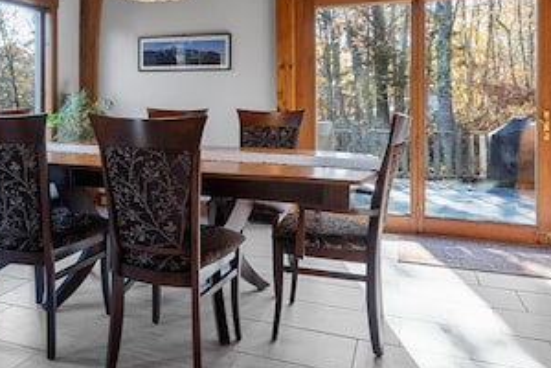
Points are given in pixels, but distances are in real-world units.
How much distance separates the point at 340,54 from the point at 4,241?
125 inches

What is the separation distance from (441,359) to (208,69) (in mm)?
3189

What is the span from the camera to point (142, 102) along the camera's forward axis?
488cm

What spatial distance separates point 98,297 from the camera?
284 centimetres

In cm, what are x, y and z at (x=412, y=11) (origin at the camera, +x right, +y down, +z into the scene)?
(110, -142, 421)

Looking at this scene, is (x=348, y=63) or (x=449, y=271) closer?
(x=449, y=271)

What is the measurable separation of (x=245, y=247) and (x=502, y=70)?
7.94 feet

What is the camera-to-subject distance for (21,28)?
166 inches

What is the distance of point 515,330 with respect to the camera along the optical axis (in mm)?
2704

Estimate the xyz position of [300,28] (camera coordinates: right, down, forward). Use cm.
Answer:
(20, -139, 446)

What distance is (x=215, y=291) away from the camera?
219cm

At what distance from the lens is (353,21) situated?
14.4ft

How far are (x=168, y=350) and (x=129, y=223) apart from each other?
64cm

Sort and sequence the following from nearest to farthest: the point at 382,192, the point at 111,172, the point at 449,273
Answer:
1. the point at 111,172
2. the point at 382,192
3. the point at 449,273

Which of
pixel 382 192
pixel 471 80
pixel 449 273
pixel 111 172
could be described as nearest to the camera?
pixel 111 172

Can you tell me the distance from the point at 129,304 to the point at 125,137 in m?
1.24

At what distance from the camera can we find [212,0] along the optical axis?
15.0 feet

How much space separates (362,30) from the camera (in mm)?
4378

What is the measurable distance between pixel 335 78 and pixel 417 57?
0.69m

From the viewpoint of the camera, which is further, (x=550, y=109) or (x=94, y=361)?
(x=550, y=109)

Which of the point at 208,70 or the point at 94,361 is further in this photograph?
the point at 208,70

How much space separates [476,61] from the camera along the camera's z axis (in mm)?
4188

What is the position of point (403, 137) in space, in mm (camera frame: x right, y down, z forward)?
(549, -222, 2348)
